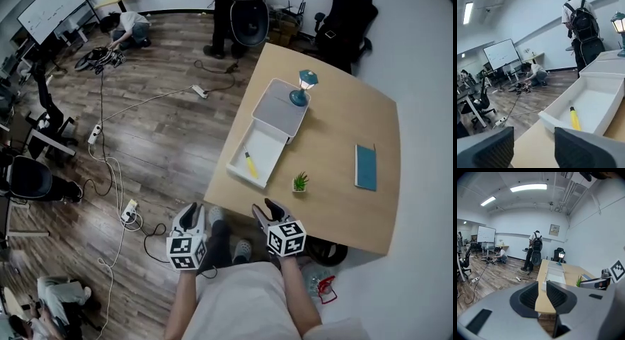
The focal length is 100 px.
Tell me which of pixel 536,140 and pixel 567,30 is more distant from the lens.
pixel 567,30
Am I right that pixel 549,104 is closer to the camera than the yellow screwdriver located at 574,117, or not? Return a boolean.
false
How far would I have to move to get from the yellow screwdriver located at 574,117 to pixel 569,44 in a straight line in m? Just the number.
2.63
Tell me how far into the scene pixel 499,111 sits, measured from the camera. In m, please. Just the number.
2.20
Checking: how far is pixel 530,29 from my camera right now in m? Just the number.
3.06
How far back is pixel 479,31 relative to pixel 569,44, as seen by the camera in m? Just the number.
1.42
